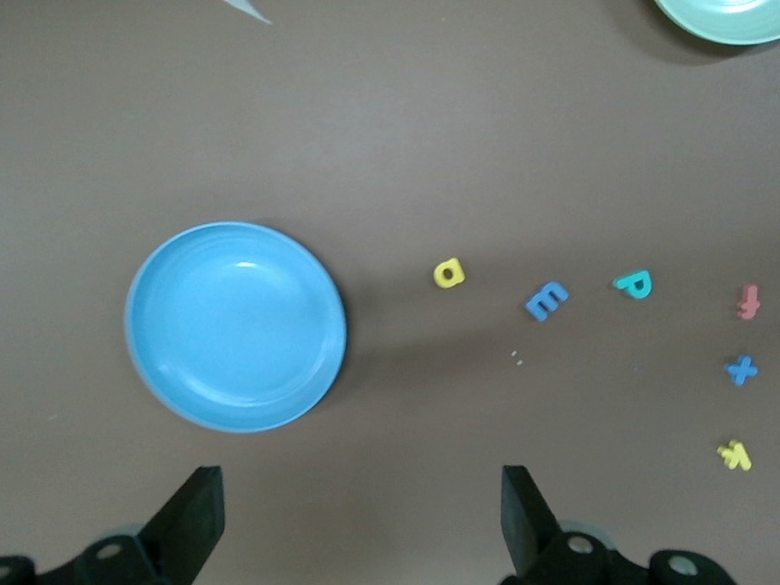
- hand move to the blue plate at (237, 323): left: 138 millimetres; up: 13 millimetres; forward: 283 millimetres
